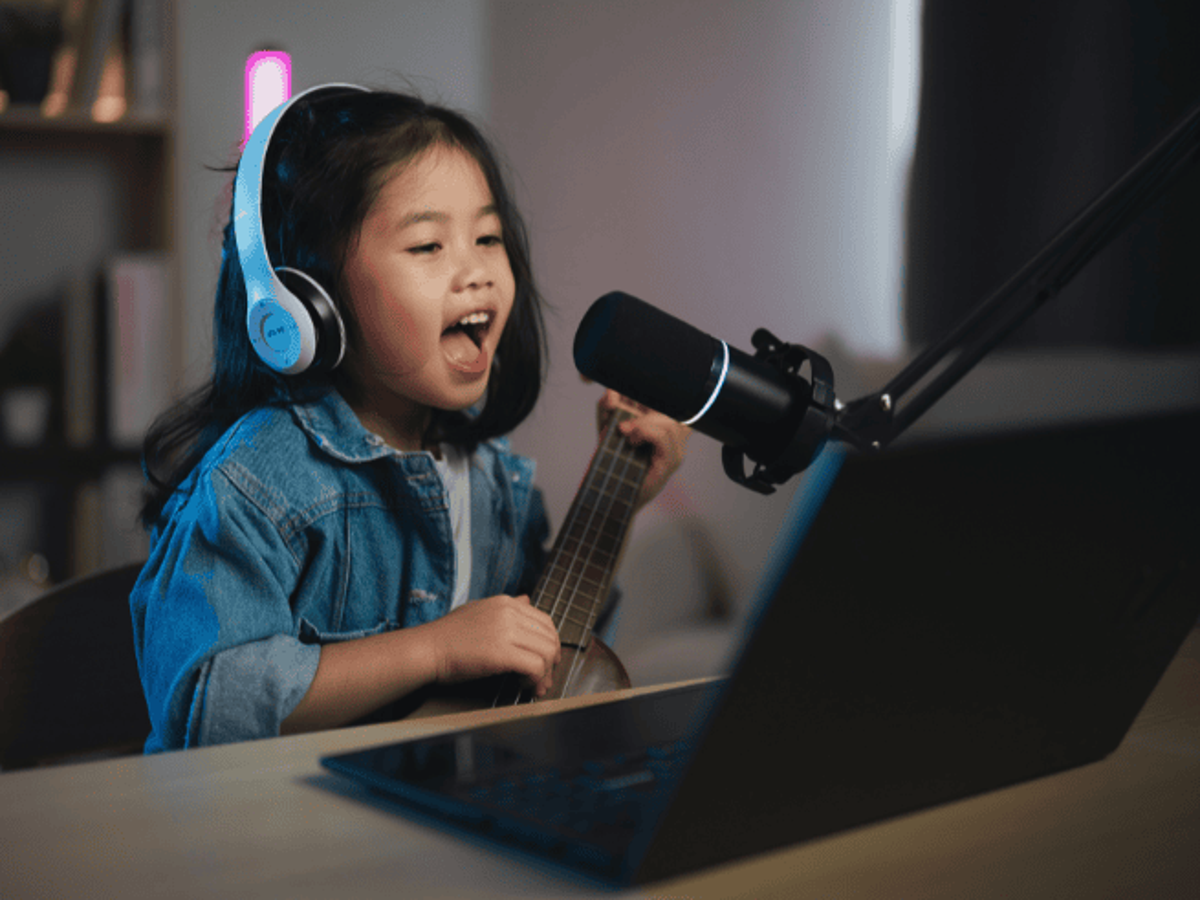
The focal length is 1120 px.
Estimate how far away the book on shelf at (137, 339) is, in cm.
219.7
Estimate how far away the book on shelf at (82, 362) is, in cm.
220.3
